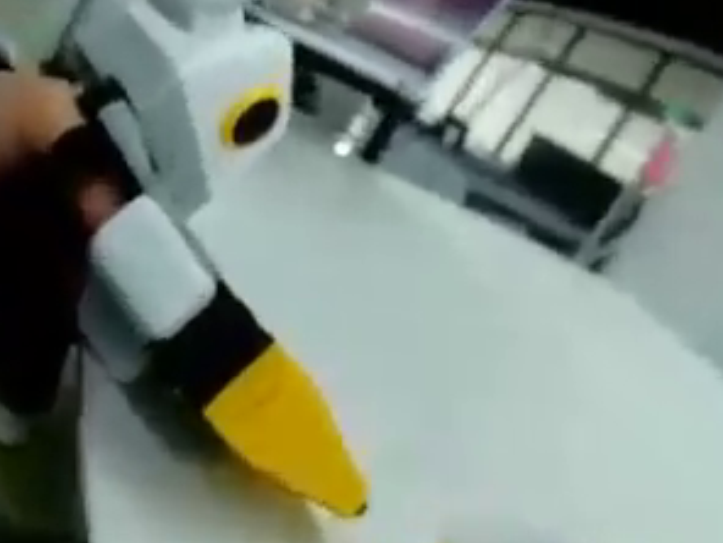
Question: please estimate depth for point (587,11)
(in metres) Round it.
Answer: 3.99 metres

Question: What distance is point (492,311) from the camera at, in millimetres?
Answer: 446 millimetres

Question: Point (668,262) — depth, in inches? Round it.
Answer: 100 inches

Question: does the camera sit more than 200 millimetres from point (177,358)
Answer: no

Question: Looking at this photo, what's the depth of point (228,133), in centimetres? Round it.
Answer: 18 centimetres

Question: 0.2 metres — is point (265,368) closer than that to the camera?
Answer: yes

